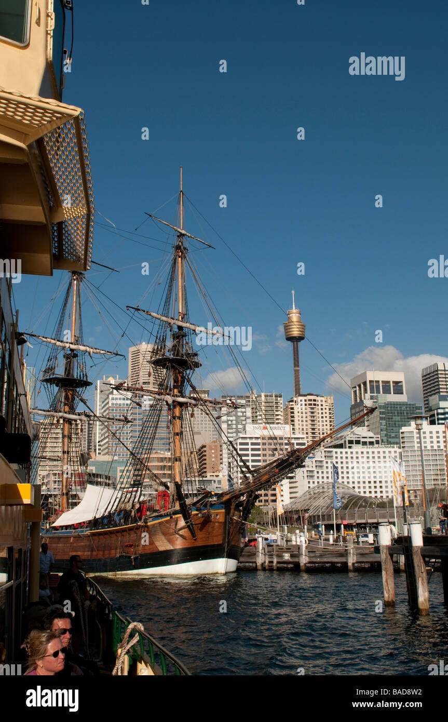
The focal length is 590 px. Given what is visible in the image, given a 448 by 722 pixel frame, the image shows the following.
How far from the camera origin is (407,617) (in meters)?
22.6

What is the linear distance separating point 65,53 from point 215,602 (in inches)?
985

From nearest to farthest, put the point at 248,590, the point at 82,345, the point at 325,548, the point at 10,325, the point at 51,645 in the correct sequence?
the point at 51,645 < the point at 10,325 < the point at 248,590 < the point at 325,548 < the point at 82,345

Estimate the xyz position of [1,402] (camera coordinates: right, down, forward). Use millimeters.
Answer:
(-2437, 452, 6426)

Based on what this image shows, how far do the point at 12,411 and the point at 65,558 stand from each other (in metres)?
41.3

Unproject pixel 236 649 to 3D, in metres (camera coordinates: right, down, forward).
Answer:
(0.40, 8.93, 18.22)

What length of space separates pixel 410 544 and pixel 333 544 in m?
27.3

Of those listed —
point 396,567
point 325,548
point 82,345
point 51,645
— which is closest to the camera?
point 51,645

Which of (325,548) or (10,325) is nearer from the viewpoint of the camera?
(10,325)

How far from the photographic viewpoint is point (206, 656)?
17.1m

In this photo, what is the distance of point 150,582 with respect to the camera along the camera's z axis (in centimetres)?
3625

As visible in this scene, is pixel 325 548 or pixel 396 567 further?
pixel 325 548

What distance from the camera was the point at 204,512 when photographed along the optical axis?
3722 centimetres

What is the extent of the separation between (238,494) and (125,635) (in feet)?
103

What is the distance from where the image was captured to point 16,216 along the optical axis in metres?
5.46

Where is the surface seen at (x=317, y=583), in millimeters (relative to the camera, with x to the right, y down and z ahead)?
(5600, 13227, 35000)

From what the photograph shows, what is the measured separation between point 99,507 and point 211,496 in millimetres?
14137

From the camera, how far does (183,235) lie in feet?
170

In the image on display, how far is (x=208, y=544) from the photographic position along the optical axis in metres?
37.3

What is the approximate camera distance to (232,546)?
127 feet

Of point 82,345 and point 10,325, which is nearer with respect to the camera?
point 10,325

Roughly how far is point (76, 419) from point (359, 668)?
4514 centimetres

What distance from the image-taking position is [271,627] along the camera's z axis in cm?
2184
